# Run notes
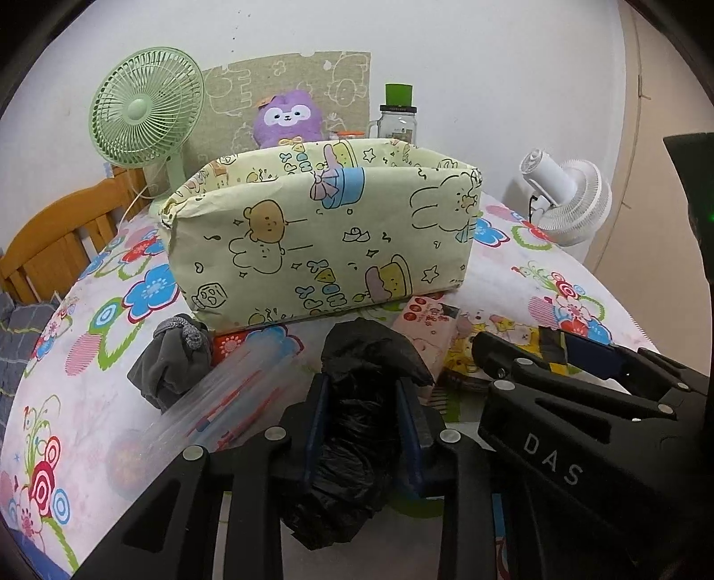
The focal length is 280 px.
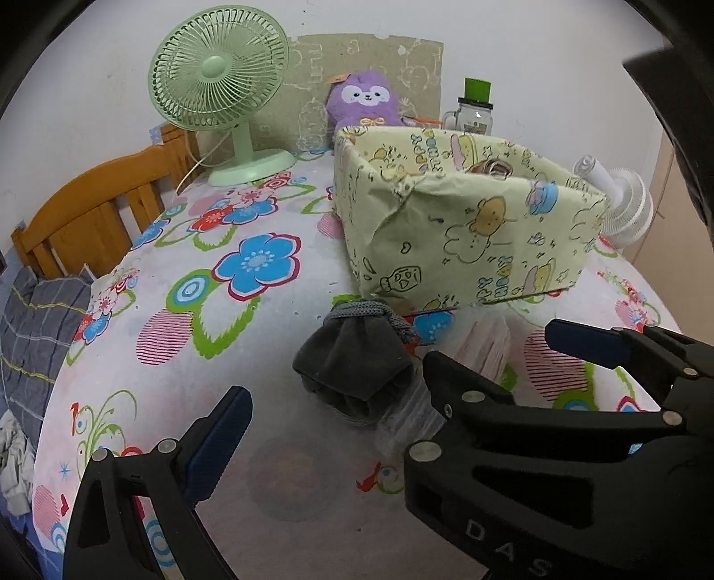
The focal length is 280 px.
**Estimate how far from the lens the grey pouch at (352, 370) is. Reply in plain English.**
The camera sees the grey pouch at (352, 370) at a depth of 11.7cm.

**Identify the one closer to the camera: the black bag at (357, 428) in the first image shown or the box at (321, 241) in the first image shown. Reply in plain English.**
Depth-wise, of the black bag at (357, 428) in the first image shown and the box at (321, 241) in the first image shown, the nearer is the black bag.

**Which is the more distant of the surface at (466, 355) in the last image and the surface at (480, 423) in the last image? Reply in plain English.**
Of the pair the surface at (466, 355) in the last image and the surface at (480, 423) in the last image, the one farther out is the surface at (466, 355) in the last image.

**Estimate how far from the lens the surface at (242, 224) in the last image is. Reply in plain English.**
Relative to the camera, the surface at (242, 224) in the last image sits at a depth of 28.3cm.

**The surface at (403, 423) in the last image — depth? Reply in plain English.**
The camera is separated from the surface at (403, 423) in the last image by 12.2cm.

